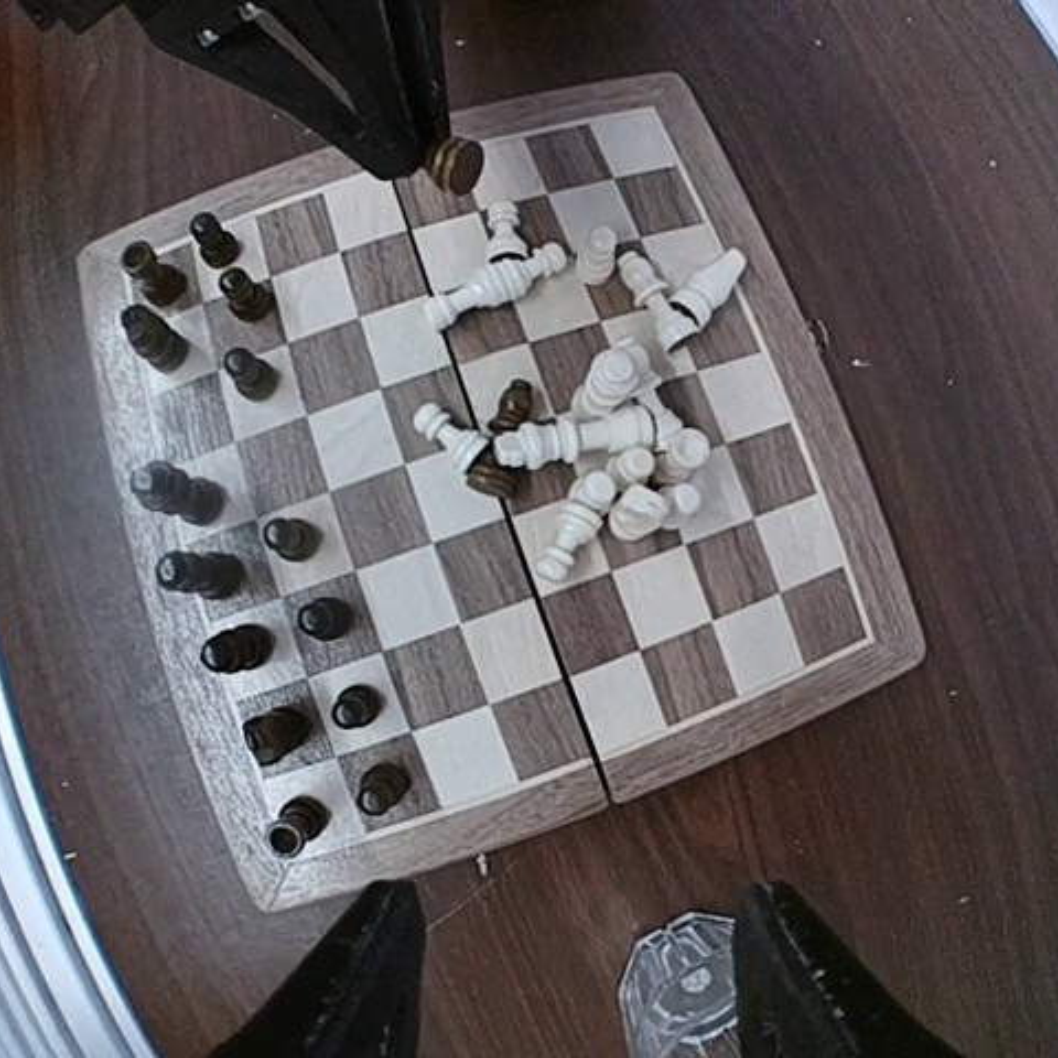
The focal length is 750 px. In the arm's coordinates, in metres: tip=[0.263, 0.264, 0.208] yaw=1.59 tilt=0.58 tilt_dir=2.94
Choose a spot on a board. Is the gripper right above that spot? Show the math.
Board: at (543, 704)
Spot straight below the gripper: (512, 750)
Gap right in the picture ≈ 0.011 m
Gap up in the picture ≈ 0.016 m
Picture right, in the arm's axes = (cos(yaw), sin(yaw)) = (cos(1.59), sin(1.59)) = (-0.019, 1.000)
Picture up, in the arm's axes = (-sin(yaw), cos(yaw)) = (-1.000, -0.019)
Move = gap right × picture right + gap up × picture up = 0.011 × (-0.019, 1.000) + 0.016 × (-1.000, -0.019) = (-0.016, 0.011) m
New position = tip + move = (0.263, 0.264) + (-0.016, 0.011) = (0.247, 0.275) m
Distance to move = √((-0.016)² + 0.011²) = 0.019 m
Lined up (within 0.02 m)? 0.019 < 0.02, so yes
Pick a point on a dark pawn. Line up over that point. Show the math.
Dark pawn: at (162, 347)
Spot straight below the gripper: (512, 750)
Gap right in the picture ≈ -0.131 m
Gap up in the picture ≈ 0.145 m
Picture right, in the arm's axes = (cos(yaw), sin(yaw)) = (cos(1.59), sin(1.59)) = (-0.019, 1.000)
Picture up, in the arm's axes = (-sin(yaw), cos(yaw)) = (-1.000, -0.019)
Move = gap right × picture right + gap up × picture up = -0.131 × (-0.019, 1.000) + 0.145 × (-1.000, -0.019) = (-0.143, -0.134) m
New position = tip + move = (0.263, 0.264) + (-0.143, -0.134) = (0.120, 0.130) m
Distance to move = √((-0.143)² + (-0.134)²) = 0.196 m
Lined up to begin with (within 0.02 m)? 0.196 ≥ 0.02, so no
